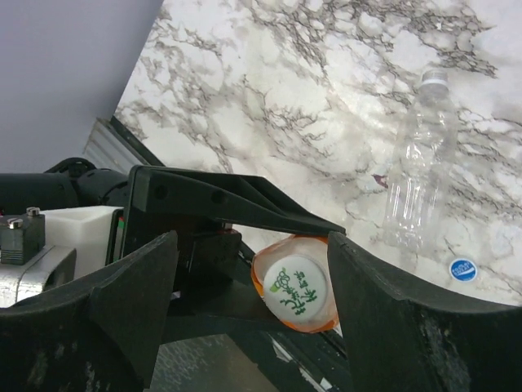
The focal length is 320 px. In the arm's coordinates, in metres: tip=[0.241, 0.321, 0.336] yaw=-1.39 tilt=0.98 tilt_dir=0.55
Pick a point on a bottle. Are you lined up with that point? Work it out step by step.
Bottle: at (426, 139)
Spot straight below the gripper: (292, 231)
Offset right in the image ≈ 0.066 m
Offset up in the image ≈ 0.094 m
Image right, in the arm's axes = (cos(yaw), sin(yaw)) = (cos(-1.39), sin(-1.39)) = (0.180, -0.984)
Image up, in the arm's axes = (-sin(yaw), cos(yaw)) = (0.984, 0.180)
Move = offset right × image right + offset up × image up = 0.066 × (0.180, -0.984) + 0.094 × (0.984, 0.180) = (0.104, -0.048) m
New position = tip + move = (0.241, 0.321) + (0.104, -0.048) = (0.345, 0.273) m
Distance to move = √(0.104² + (-0.048)²) = 0.115 m
Lined up (within 0.02 m)? 0.115 ≥ 0.02, so no
